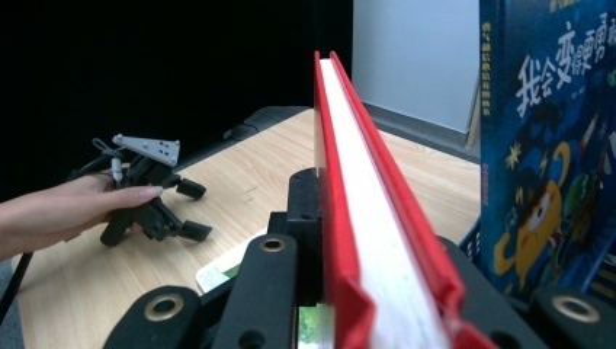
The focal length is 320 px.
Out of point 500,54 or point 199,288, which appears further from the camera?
point 199,288

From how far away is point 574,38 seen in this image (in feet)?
0.687

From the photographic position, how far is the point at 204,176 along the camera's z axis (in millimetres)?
550

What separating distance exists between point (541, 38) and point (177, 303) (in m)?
0.227

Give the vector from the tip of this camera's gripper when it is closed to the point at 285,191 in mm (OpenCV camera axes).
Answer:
(-43, 20, 384)

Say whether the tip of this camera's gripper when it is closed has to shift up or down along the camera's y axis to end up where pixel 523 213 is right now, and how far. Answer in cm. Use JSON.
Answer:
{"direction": "down", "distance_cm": 2.1}

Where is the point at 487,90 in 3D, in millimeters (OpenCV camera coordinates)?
(95, -44, 166)

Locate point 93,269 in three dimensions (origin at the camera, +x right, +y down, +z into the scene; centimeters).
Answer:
(-27.4, 12.2, 40.2)

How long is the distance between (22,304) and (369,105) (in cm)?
182.1

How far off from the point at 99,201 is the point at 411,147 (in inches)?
18.81

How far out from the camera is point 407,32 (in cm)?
154.0

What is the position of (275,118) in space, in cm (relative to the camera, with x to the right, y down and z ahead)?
(-20.5, -36.1, 204.2)

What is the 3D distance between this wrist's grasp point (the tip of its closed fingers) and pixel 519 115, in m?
0.145

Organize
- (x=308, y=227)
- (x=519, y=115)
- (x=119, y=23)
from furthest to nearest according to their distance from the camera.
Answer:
(x=119, y=23), (x=519, y=115), (x=308, y=227)

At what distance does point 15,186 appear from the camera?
114.9 cm

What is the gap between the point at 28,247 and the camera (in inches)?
13.18

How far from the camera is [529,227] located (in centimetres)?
23.6

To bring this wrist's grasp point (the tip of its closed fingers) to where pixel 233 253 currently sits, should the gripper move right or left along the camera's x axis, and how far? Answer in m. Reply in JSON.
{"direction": "left", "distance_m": 0.103}

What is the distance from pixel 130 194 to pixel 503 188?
0.366m

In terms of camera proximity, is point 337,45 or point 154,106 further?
point 337,45

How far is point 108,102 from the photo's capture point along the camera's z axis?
4.102 ft

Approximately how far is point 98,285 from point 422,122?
1.664 meters

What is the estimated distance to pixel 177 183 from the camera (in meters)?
0.469

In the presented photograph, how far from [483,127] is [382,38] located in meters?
1.658

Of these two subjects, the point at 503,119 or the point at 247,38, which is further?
the point at 247,38

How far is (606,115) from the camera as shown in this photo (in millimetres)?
285

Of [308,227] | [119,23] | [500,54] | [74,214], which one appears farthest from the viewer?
[119,23]
